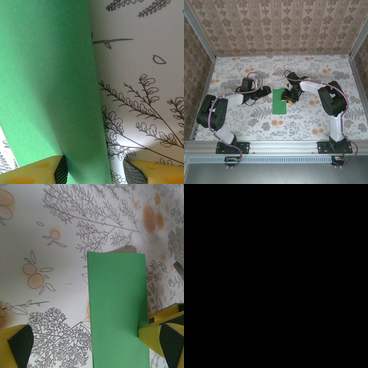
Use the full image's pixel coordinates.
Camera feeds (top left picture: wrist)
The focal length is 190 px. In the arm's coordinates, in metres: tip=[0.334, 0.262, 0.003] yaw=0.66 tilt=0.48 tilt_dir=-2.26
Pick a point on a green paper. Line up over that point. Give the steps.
Green paper: at (32, 72)
Going straight down, the gripper lands at: (101, 162)
Offset right in the picture ≈ -0.031 m
Offset up in the picture ≈ 0.045 m
Picture right, in the arm's axes = (cos(yaw), sin(yaw)) = (cos(0.66), sin(0.66)) = (0.790, 0.613)
Picture up, in the arm's axes = (-sin(yaw), cos(yaw)) = (-0.613, 0.790)
Move = offset right * picture right + offset up * picture up = -0.031 * (0.790, 0.613) + 0.045 * (-0.613, 0.790) = (-0.052, 0.017) m
Goal = tip + move = (0.334, 0.262) + (-0.052, 0.017) = (0.282, 0.279) m
Distance to move = sqrt((-0.052)^2 + 0.017^2) = 0.055 m
Lined up before the move (within 0.02 m)? 0.055 >= 0.02, so no
